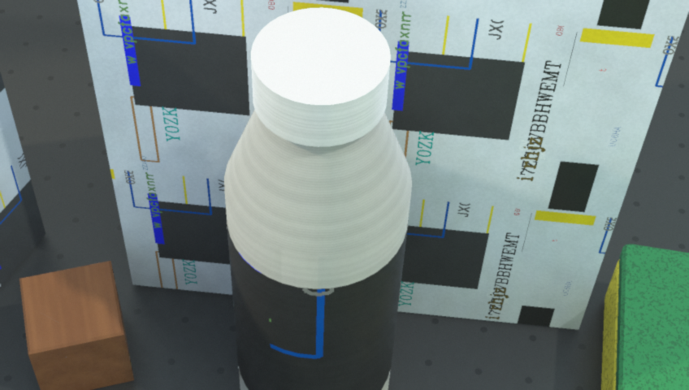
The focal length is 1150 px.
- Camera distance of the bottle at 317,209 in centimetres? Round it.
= 26
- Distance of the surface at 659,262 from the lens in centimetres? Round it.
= 35
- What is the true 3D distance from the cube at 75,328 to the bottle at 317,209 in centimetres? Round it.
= 11
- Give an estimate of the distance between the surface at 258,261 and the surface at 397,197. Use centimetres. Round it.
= 4
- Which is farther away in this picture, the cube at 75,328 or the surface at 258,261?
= cube at 75,328
